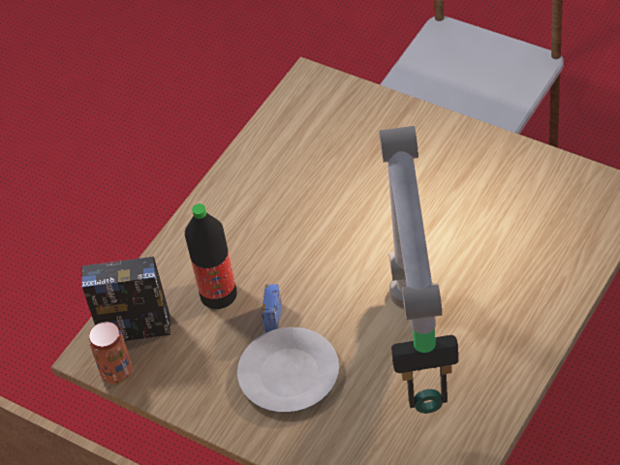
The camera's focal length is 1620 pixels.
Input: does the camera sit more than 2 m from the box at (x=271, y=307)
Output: yep
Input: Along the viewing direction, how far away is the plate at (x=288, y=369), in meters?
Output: 3.63 m
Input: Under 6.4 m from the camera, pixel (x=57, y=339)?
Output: yep
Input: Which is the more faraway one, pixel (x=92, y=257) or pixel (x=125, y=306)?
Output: pixel (x=92, y=257)
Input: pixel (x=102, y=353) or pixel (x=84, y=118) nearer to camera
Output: pixel (x=102, y=353)
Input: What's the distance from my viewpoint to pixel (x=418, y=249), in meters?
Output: 3.16 m
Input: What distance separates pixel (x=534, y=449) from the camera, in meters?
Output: 4.39 m
